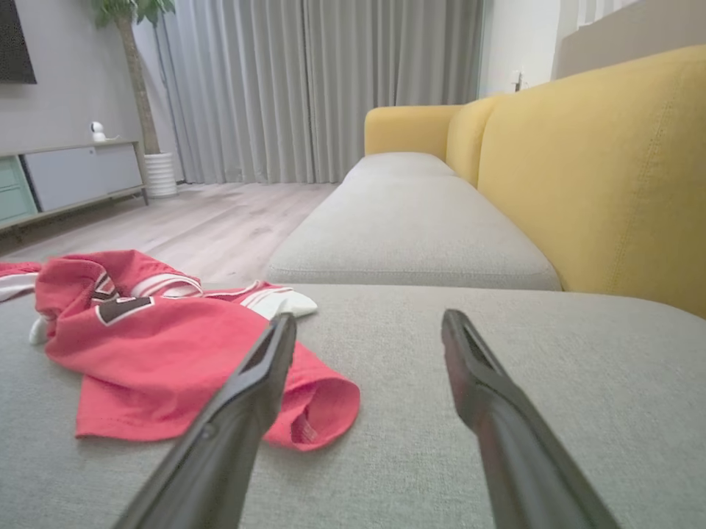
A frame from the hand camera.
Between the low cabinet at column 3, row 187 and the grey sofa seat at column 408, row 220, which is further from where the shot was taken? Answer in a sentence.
The low cabinet lies farther out.
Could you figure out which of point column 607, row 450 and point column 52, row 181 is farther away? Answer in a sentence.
The more distant is point column 52, row 181.
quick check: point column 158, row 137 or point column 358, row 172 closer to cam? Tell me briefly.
Point column 358, row 172, it seems.
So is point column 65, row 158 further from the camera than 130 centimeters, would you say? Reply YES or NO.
YES
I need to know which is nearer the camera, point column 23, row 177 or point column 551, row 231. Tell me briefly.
Point column 551, row 231, it seems.
